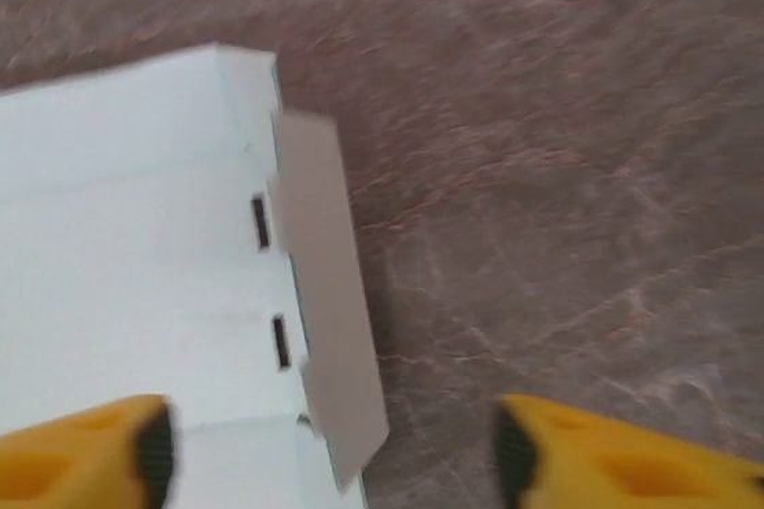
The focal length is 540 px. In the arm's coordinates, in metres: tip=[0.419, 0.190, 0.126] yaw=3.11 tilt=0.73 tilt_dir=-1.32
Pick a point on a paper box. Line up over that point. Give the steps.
Paper box: at (121, 232)
Where the gripper would land: (405, 384)
Error right in the image ≈ -0.106 m
Error up in the image ≈ 0.057 m
Image right, in the arm's axes = (cos(yaw), sin(yaw)) = (cos(3.11), sin(3.11)) = (-1.000, 0.032)
Image up, in the arm's axes = (-sin(yaw), cos(yaw)) = (-0.032, -1.000)
Move = error right × image right + error up × image up = -0.106 × (-1.000, 0.032) + 0.057 × (-0.032, -1.000) = (0.104, -0.060) m
Goal = tip + move = (0.419, 0.190) + (0.104, -0.060) = (0.523, 0.130) m
Length of the move = √(0.104² + (-0.060)²) = 0.120 m
Already lined up (within 0.02 m)? 0.120 ≥ 0.02, so no
